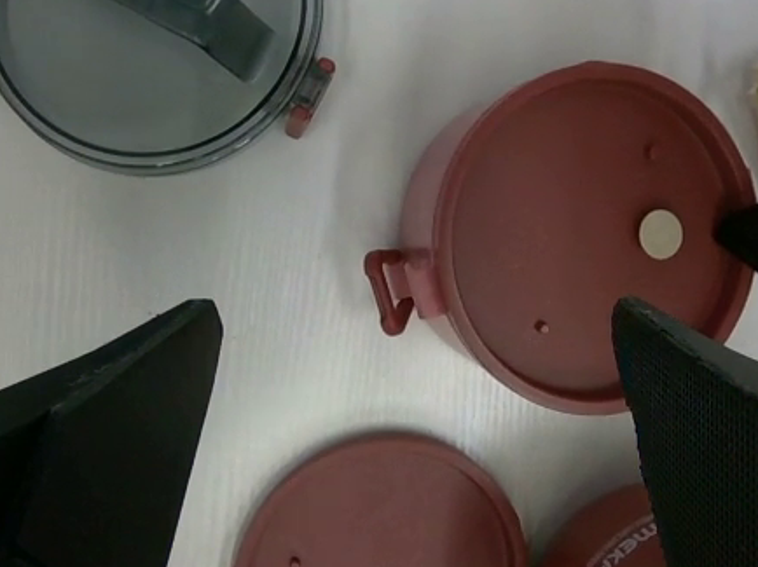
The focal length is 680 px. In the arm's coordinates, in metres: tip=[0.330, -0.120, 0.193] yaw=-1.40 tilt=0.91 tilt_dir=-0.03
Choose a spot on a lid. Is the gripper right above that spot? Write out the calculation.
Lid: pixel (386, 541)
Going straight down, the gripper lands at: (322, 273)
Gap right in the picture ≈ 0.032 m
Gap up in the picture ≈ -0.134 m
Picture right, in the arm's axes = (cos(yaw), sin(yaw)) = (cos(-1.40), sin(-1.40)) = (0.170, -0.985)
Picture up, in the arm's axes = (-sin(yaw), cos(yaw)) = (0.985, 0.170)
Move = gap right × picture right + gap up × picture up = 0.032 × (0.170, -0.985) + (-0.134) × (0.985, 0.170) = (-0.127, -0.054) m
Goal = tip + move = (0.330, -0.120) + (-0.127, -0.054) = (0.203, -0.174) m
Distance to move = √((-0.127)² + (-0.054)²) = 0.138 m
Lined up (within 0.02 m)? 0.138 ≥ 0.02, so no
